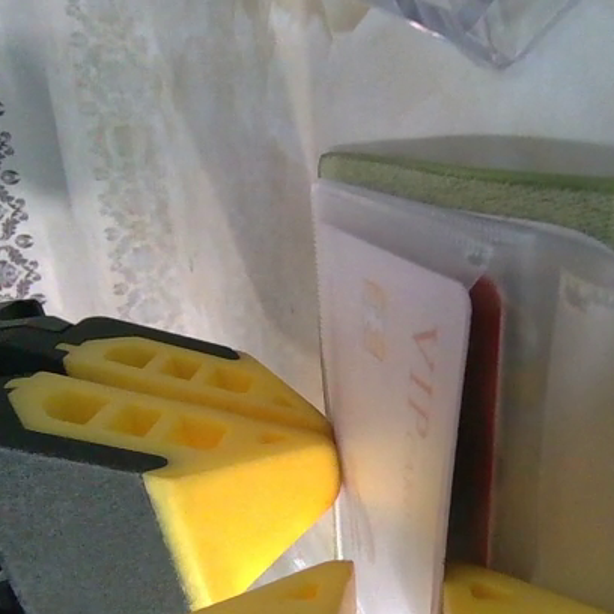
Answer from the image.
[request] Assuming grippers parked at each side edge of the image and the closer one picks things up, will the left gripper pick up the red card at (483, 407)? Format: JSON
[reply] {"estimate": "no"}
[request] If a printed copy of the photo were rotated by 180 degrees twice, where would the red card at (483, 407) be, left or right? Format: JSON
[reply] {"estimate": "right"}
